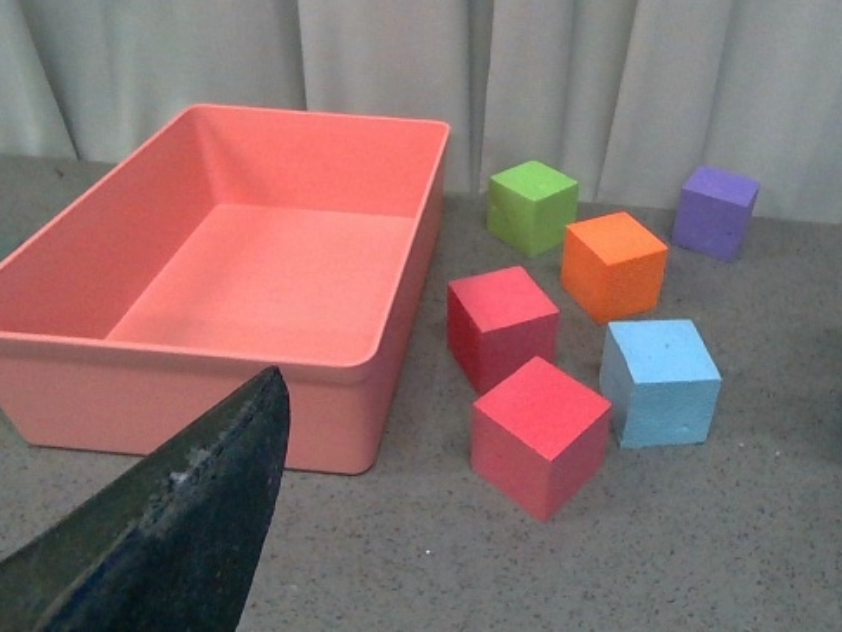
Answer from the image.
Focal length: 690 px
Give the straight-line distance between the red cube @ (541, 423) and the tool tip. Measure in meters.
Distance is 0.30 meters.

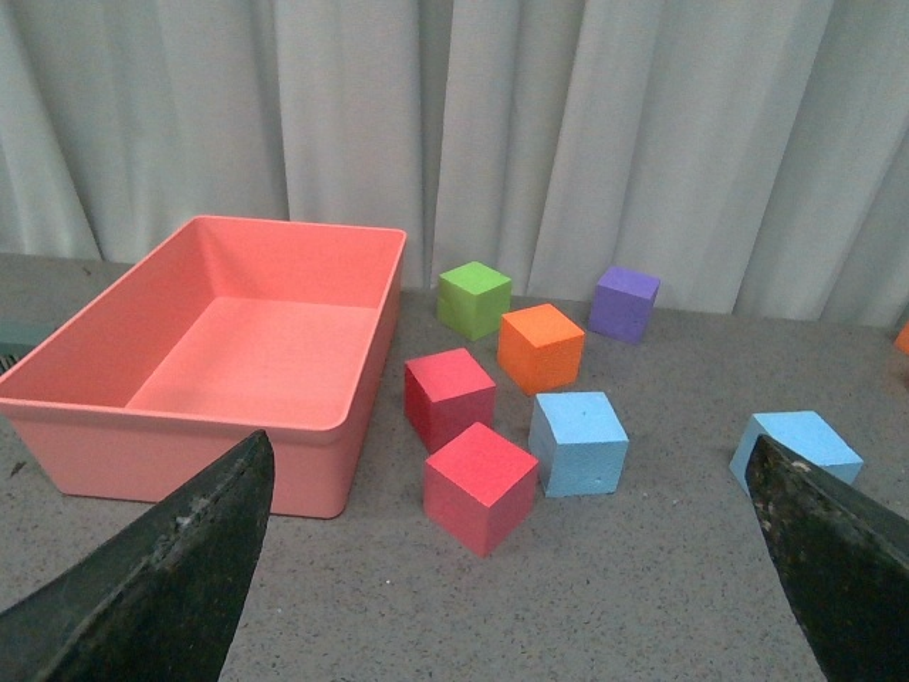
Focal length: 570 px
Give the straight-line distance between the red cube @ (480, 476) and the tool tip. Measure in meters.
Distance is 0.30 meters.

